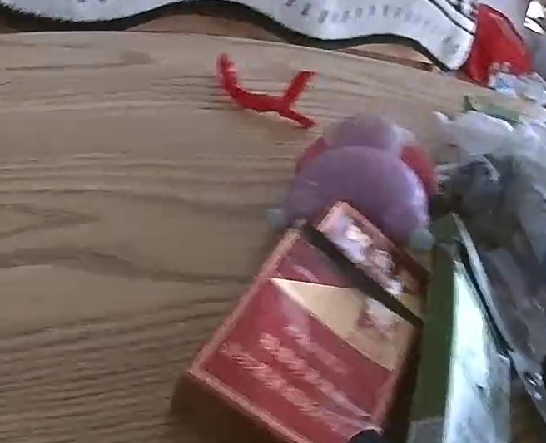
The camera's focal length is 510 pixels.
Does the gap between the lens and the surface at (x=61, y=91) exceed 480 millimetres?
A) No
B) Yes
A
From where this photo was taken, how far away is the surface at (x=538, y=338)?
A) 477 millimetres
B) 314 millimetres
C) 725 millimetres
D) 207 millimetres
D
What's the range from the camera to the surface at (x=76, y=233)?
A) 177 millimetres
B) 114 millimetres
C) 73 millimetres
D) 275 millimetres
A
